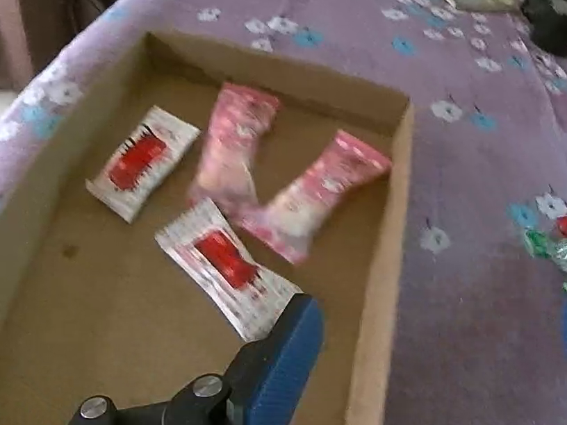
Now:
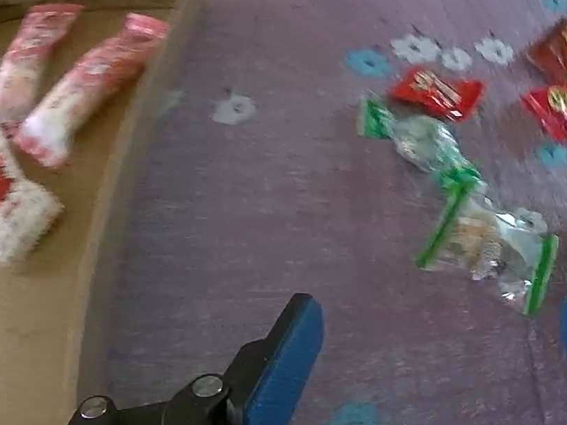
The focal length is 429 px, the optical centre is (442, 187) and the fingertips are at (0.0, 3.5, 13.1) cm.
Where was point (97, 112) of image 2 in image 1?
[328, 222]
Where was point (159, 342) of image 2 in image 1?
[393, 410]
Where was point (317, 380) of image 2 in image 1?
out of view
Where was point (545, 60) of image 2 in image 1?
out of view
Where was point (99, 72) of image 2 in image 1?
[333, 189]
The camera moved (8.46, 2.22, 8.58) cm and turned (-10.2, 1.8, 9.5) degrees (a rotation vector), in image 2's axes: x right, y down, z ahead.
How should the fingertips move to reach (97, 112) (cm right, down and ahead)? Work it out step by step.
Same point in image 1: (328, 222)
Lens distortion: too large to triangulate
Estimated depth ≈ 14.8 cm
Right of the camera ≈ -15.9 cm
Down from the camera ≈ -3.5 cm
Offset = (right, down, depth) - fingertips = (-15.9, -3.5, 14.8) - (0.0, 3.5, 13.1) = (-15.9, -7.0, 1.7) cm
Is that point where the fingertips would close? no
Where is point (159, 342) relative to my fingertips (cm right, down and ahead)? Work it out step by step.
Same point in image 1: (393, 410)
Lens distortion: too large to triangulate
Estimated depth ≈ 12.0 cm
Right of the camera ≈ -10.0 cm
Down from the camera ≈ 5.5 cm
Offset = (right, down, depth) - fingertips = (-10.0, 5.5, 12.0) - (0.0, 3.5, 13.1) = (-10.0, 2.0, -1.1) cm
Is that point where the fingertips would close? no
